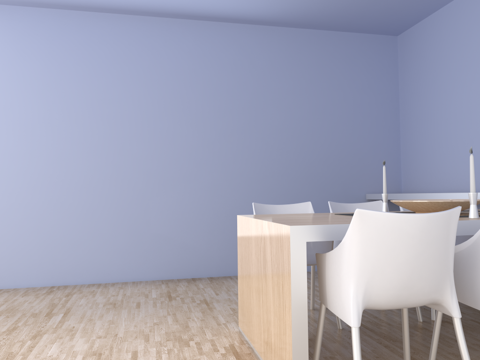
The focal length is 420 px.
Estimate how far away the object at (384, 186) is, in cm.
275.2
